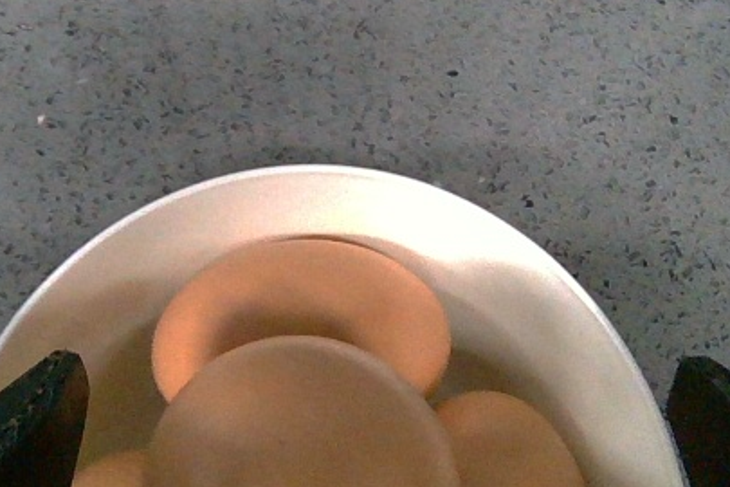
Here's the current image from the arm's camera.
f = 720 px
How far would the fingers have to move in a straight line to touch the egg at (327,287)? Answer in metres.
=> 0.027m in a straight line.
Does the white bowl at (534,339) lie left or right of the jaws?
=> Should be right.
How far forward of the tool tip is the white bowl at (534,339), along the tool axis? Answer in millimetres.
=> About 24mm, forward only.
